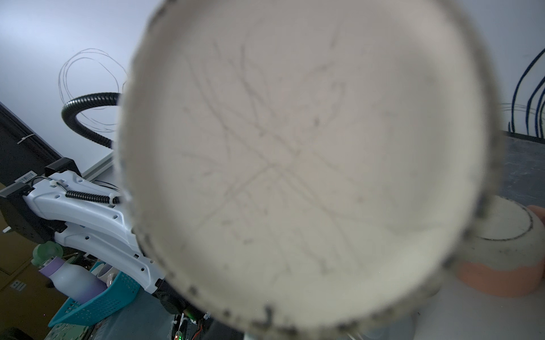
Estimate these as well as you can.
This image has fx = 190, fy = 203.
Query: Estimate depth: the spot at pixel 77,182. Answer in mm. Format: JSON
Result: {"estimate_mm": 299}
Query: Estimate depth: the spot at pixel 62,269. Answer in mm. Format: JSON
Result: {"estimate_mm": 577}
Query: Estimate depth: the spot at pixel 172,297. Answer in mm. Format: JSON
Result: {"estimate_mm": 381}
